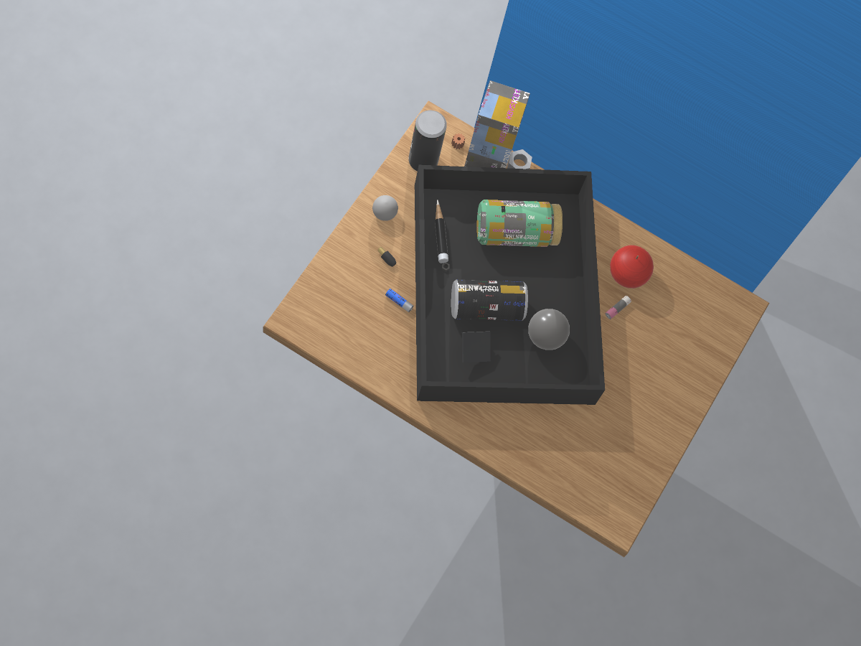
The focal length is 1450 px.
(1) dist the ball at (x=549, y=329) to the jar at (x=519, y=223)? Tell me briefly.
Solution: roughly 0.19m
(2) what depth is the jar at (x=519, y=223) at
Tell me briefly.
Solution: It's roughly 2.45m from the lens.
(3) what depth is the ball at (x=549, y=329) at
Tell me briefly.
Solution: I'd estimate 2.39m.
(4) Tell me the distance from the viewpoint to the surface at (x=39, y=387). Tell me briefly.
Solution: Approximately 3.00m.
